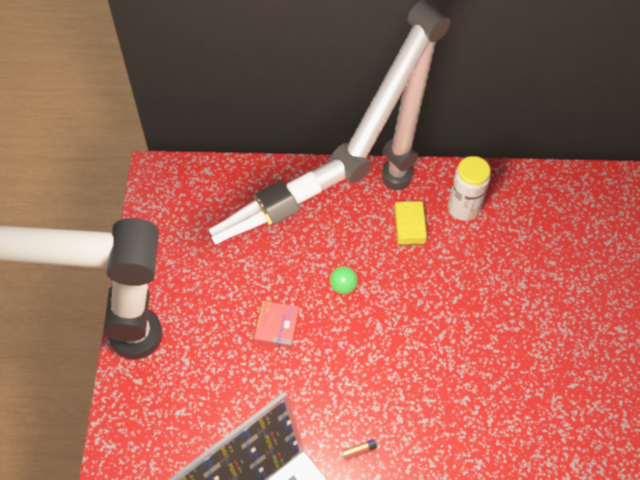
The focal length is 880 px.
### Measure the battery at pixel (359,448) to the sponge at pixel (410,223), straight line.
0.50 m

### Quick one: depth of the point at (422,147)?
2.19 m

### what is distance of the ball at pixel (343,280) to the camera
1.77 m

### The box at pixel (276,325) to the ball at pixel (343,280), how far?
0.16 m

